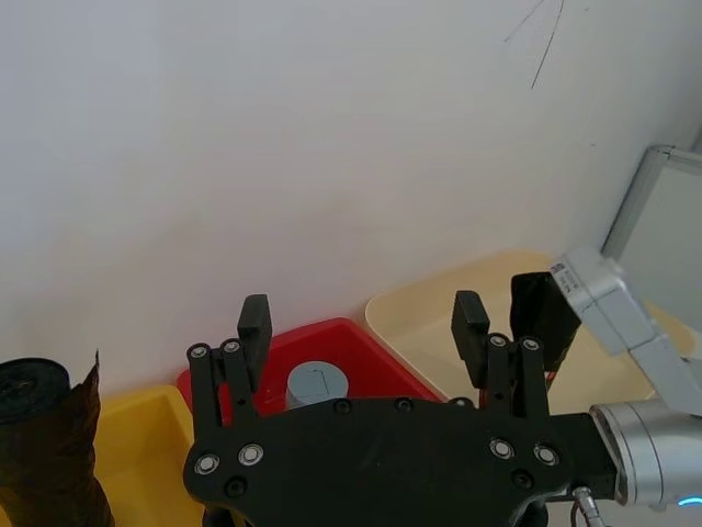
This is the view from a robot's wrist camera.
1. How much distance separates the camera from the spot at (383, 215)?
44.4 cm.
2. Could you check which is nearer to the camera, the spot at (640, 199) or the spot at (641, 55)?
The spot at (641, 55).
3. Find the depth of the spot at (183, 262).
33.4 cm.
4. How long would a straight line from the spot at (640, 199) to the spot at (641, 55) be?
29.4 cm.
5. camera to the spot at (337, 255) distance pls
43.0 cm.
6. The spot at (494, 467) and the spot at (149, 240): which is further from the camera?
The spot at (149, 240).
